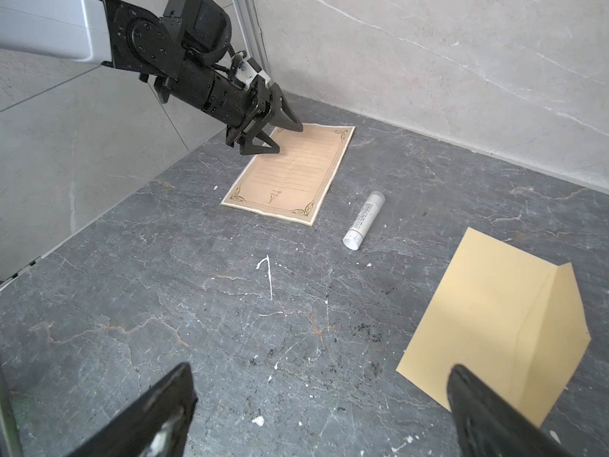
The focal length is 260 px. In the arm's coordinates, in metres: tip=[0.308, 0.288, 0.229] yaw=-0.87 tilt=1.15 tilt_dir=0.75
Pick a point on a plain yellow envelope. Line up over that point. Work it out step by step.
Plain yellow envelope: at (498, 316)
Where the gripper would land: (344, 422)
Gap right in the image ≈ 0.187 m
Gap up in the image ≈ 0.092 m
Image right, in the arm's axes = (cos(yaw), sin(yaw)) = (cos(-0.87), sin(-0.87)) = (0.645, -0.764)
Image up, in the arm's axes = (-sin(yaw), cos(yaw)) = (0.764, 0.645)
Move = gap right · image right + gap up · image up = 0.187 · (0.645, -0.764) + 0.092 · (0.764, 0.645) = (0.191, -0.084) m
Target = tip + move = (0.308, 0.288) + (0.191, -0.084) = (0.499, 0.204) m
Distance to move = √(0.191² + (-0.084)²) = 0.209 m
Lined up before the move (within 0.02 m)? 0.209 ≥ 0.02, so no
